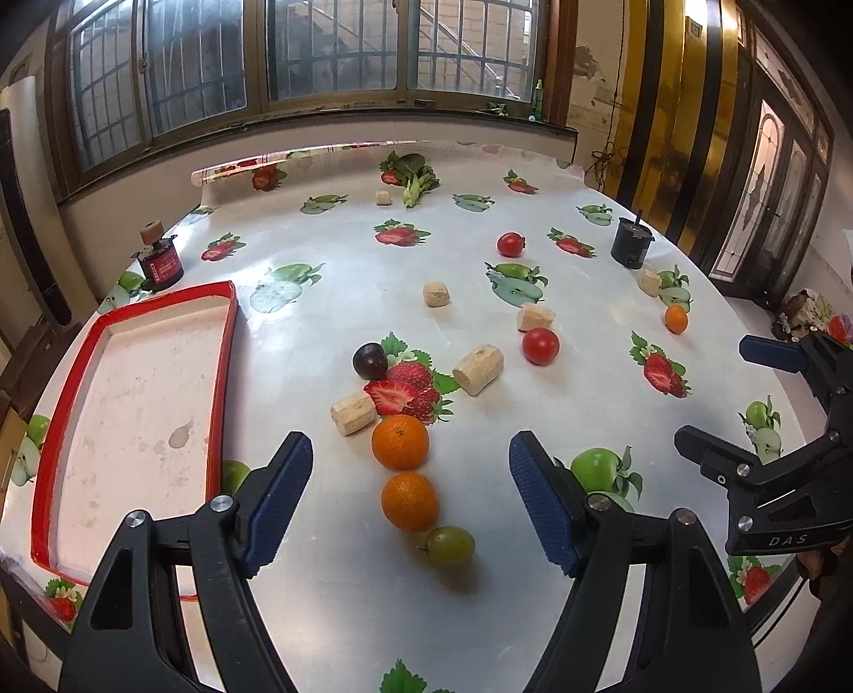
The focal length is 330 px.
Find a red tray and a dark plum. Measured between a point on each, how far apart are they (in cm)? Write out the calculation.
Red tray: pixel (134, 421), depth ~ 20.9 cm
Dark plum: pixel (369, 361), depth ~ 24.6 cm
Gap in the image plane ~ 22.0 cm
Depth gap = 24.6 - 20.9 = 3.7 cm
Distance = sqrt(gap in the image plane**2 + depth gap**2) = sqrt(22.0**2 + 3.7**2) = 22.3 cm
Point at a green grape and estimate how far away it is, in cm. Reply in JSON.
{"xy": [451, 545], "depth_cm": 15.3}
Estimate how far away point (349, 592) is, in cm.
14.8
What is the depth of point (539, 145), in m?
1.17
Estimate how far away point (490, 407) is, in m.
0.24
